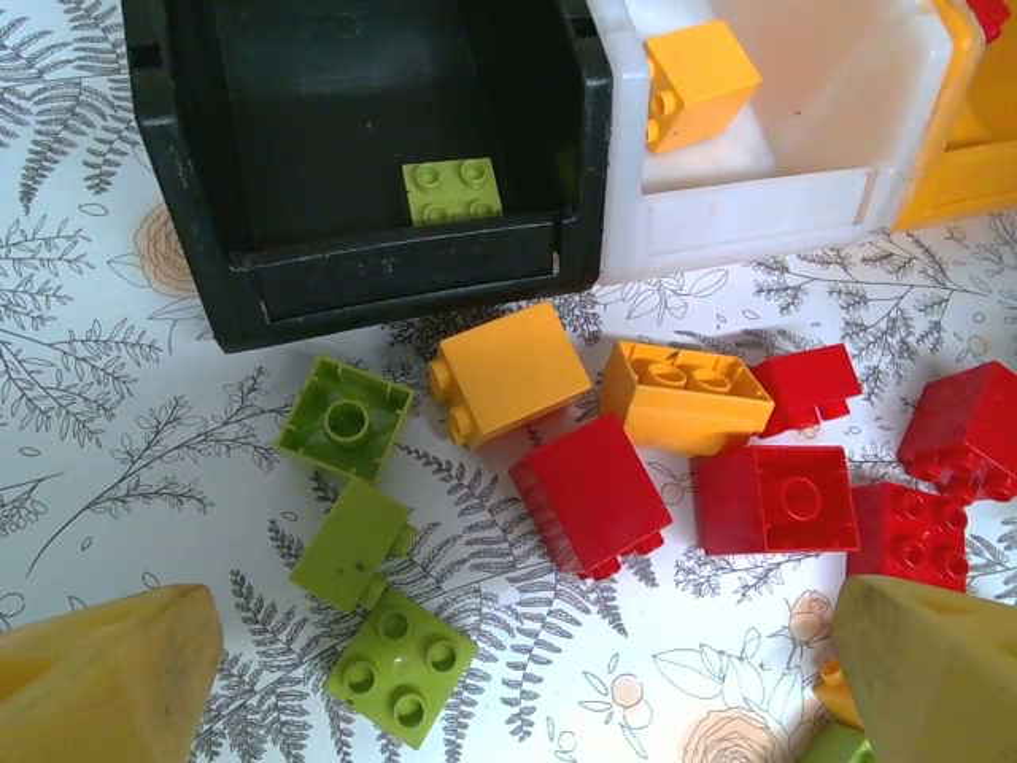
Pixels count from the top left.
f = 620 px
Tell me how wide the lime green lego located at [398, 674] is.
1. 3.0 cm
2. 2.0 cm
1
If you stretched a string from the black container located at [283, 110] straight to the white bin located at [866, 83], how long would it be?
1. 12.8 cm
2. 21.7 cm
2
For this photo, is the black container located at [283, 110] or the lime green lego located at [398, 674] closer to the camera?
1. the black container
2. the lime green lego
2
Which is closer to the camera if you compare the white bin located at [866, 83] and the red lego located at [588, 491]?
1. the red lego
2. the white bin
1
